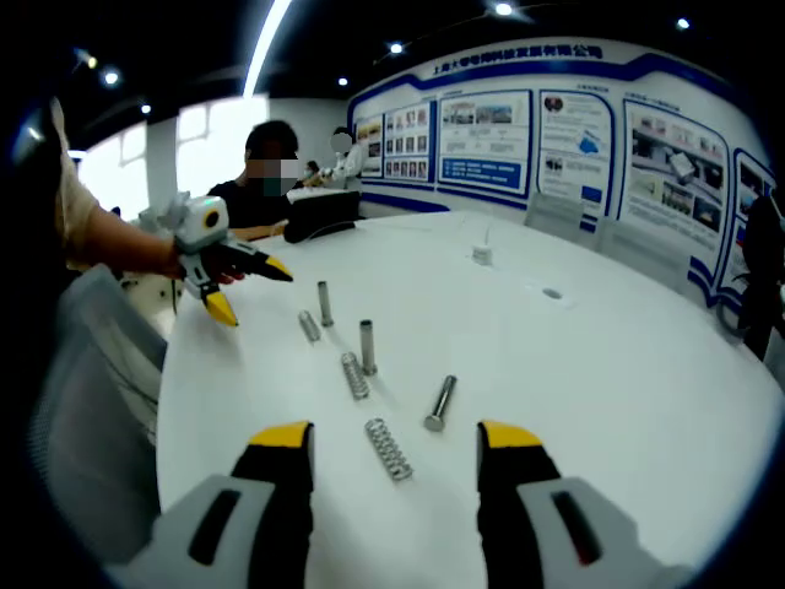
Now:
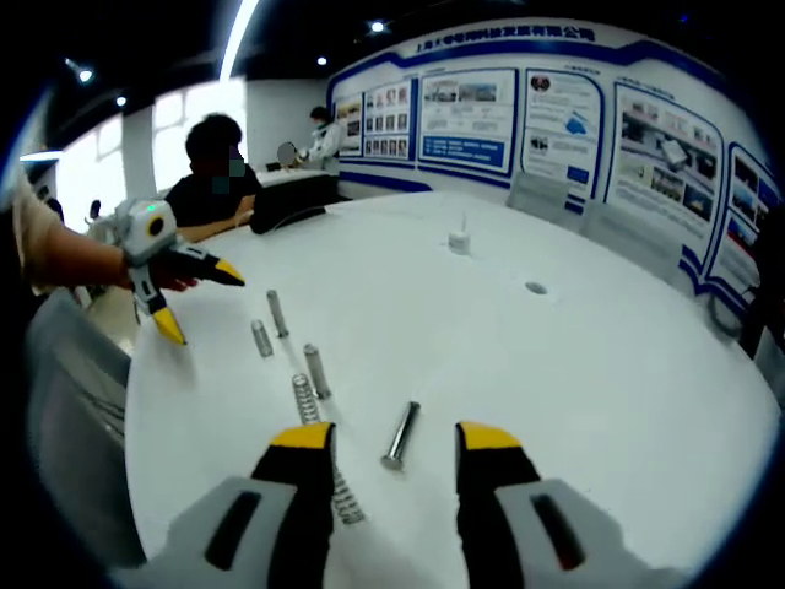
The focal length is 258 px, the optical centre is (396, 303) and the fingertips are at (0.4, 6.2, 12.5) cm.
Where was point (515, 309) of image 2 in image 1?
[534, 311]
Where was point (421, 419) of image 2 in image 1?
[458, 392]
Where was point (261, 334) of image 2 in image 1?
[309, 322]
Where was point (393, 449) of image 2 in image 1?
[437, 410]
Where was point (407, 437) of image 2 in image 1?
[448, 404]
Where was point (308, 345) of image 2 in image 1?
[365, 321]
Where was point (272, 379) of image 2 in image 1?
[320, 360]
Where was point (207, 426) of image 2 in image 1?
[254, 399]
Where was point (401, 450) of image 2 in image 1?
[443, 413]
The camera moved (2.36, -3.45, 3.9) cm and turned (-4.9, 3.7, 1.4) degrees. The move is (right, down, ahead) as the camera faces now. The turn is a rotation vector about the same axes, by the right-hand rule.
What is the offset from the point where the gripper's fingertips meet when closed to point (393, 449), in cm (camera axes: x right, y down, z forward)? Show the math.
In image 1: (437, 410)
Lens distortion: too large to triangulate
Depth by eye ≈ 16.3 cm
Right of the camera ≈ -0.3 cm
Down from the camera ≈ 10.4 cm
From the fingertips = (right, down, depth) − fingertips = (-0.3, 10.4, 16.3) − (0.4, 6.2, 12.5) = (-0.7, 4.2, 3.8) cm
Would closing now pinch that exact spot? no
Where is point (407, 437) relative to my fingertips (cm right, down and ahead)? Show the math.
In image 1: (448, 404)
Lens distortion: too large to triangulate
Depth by eye ≈ 17.6 cm
Right of the camera ≈ 0.8 cm
Down from the camera ≈ 10.1 cm
From the fingertips = (right, down, depth) − fingertips = (0.8, 10.1, 17.6) − (0.4, 6.2, 12.5) = (0.4, 3.9, 5.1) cm
Would closing now pinch that exact spot? no
